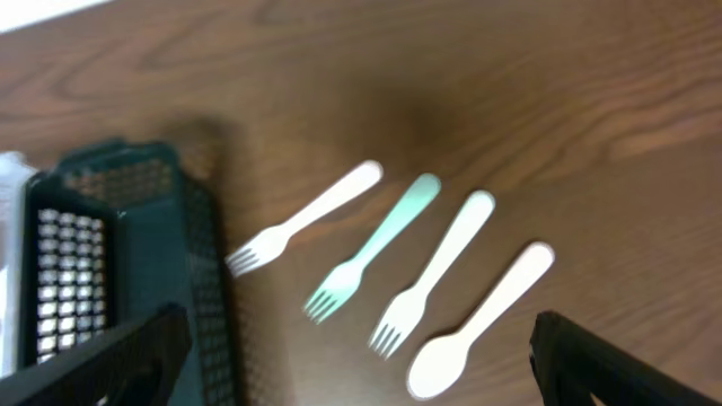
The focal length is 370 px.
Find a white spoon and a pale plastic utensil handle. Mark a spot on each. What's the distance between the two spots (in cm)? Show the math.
White spoon: at (440, 361), depth ≈ 29.1 cm
Pale plastic utensil handle: at (362, 178), depth ≈ 33.9 cm
Offset in the image plane ≈ 16.1 cm
Depth offset = 33.9 - 29.1 = 4.8 cm
Straight-line distance = √(offset in the image plane² + depth offset²) = √(16.1² + 4.8²) = 16.8 cm
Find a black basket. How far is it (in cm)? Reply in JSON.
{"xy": [119, 185], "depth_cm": 31.0}
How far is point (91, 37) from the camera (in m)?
0.418
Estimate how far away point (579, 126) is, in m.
0.330
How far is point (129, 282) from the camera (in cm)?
33.8
